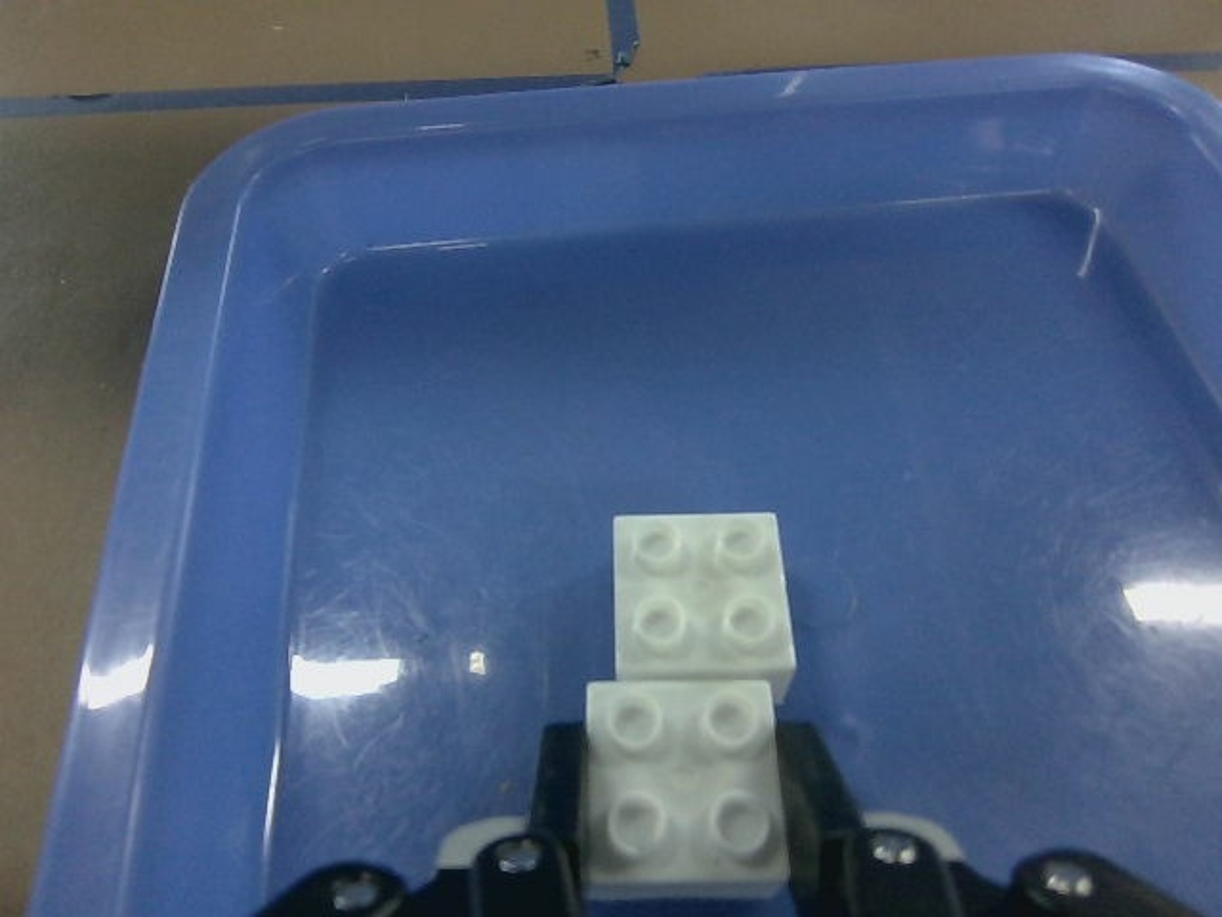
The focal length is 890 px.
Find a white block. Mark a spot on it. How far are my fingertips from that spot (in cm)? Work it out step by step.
Where the fingertips would meet: pixel (680, 778), depth ~ 16.0 cm
White block: pixel (684, 816), depth ~ 14.2 cm
Forward = object depth - fingertip depth = 14.2 - 16.0 = -1.8 cm
Right of the fingertips ~ -0.1 cm
Down from the fingertips ~ -0.1 cm
Total distance = sqrt(forward**2 + right**2 + down**2) = sqrt((-1.8)**2 + (-0.1)**2 + (-0.1)**2) = 1.8 cm
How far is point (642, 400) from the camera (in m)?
0.216
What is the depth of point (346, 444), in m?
0.210
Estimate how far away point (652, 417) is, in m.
0.213
